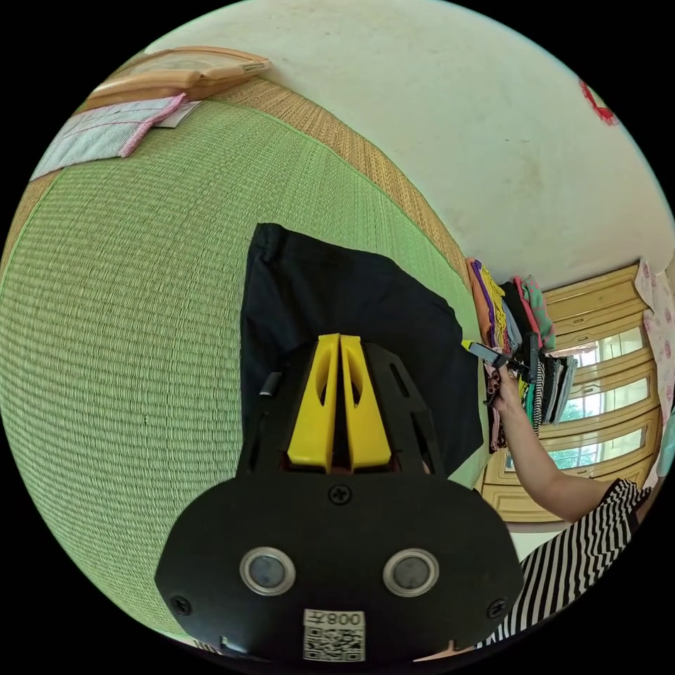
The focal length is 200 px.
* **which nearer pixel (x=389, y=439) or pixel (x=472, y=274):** pixel (x=389, y=439)
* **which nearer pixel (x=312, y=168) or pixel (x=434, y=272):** pixel (x=312, y=168)
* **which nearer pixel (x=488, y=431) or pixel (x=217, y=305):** pixel (x=217, y=305)
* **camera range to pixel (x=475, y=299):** 77.4 cm
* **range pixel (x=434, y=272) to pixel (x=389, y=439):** 50.1 cm
